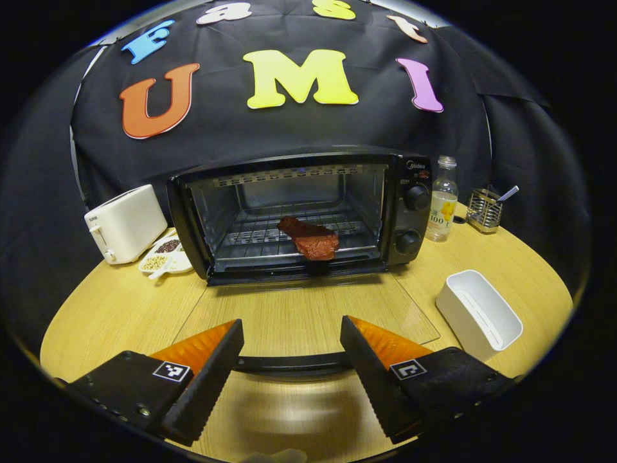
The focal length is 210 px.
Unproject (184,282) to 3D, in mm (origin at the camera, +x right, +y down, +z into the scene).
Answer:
(-210, 99, 294)

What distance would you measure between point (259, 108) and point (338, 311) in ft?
1.937

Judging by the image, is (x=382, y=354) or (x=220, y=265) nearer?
(x=382, y=354)

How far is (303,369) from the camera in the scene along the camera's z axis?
0.456 ft

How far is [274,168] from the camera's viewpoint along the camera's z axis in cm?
20.5

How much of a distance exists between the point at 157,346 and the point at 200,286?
0.448 ft

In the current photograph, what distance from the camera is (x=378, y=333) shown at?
111 millimetres

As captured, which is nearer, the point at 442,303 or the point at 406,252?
the point at 442,303

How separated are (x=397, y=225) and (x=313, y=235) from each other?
0.113 metres

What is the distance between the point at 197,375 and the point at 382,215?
0.261 meters

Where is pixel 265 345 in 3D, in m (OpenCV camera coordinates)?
(-0.046, 0.146, 0.194)

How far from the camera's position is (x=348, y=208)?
0.406m

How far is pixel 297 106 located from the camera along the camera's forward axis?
49.0cm

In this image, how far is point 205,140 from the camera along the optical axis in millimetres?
482

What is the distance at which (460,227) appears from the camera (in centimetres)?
39.8

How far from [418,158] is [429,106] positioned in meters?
0.589

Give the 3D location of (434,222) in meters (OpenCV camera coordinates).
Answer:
(0.244, -0.022, 0.344)

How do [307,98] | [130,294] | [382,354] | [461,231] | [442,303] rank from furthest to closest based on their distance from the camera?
[307,98]
[461,231]
[130,294]
[442,303]
[382,354]

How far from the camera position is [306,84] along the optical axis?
18.37 inches

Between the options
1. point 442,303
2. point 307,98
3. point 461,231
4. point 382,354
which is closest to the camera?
point 382,354

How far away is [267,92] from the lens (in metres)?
0.461

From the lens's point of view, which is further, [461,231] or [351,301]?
[461,231]

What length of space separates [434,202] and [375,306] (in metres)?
0.245
